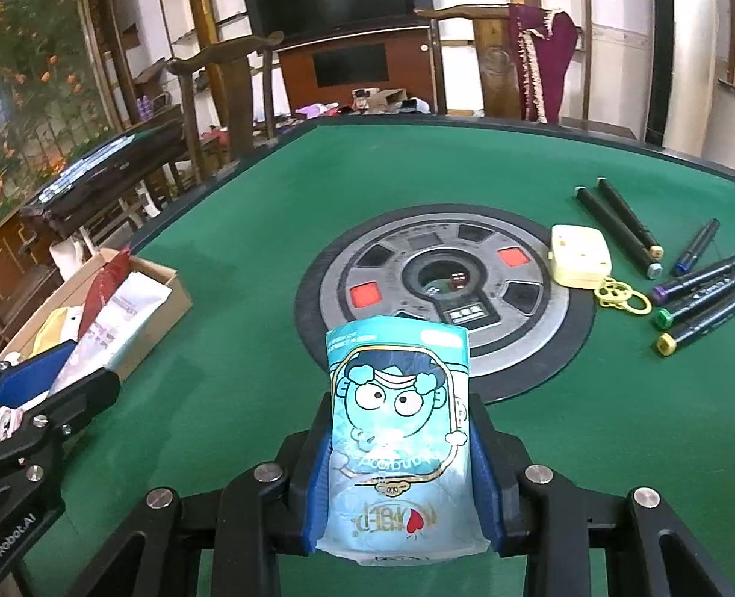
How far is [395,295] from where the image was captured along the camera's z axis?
27.3 cm

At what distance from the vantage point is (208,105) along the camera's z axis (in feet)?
8.522

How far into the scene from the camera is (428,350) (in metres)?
0.108

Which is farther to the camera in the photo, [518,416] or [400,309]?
[400,309]

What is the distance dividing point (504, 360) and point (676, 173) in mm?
460

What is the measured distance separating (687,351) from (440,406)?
21.6cm

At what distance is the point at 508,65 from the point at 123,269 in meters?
1.117

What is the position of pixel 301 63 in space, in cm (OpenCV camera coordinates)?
(-48.0, -160.6, 214.1)

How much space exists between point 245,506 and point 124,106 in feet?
12.291

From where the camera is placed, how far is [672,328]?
0.635ft

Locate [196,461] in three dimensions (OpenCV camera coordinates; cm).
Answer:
(-10.8, 9.9, 19.6)

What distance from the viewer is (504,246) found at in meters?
0.297

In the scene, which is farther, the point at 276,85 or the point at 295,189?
the point at 276,85

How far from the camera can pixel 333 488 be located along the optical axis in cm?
8.8

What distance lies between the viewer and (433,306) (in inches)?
10.15

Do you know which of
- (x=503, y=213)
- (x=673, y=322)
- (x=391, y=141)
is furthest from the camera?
(x=391, y=141)

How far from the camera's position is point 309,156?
0.560 metres
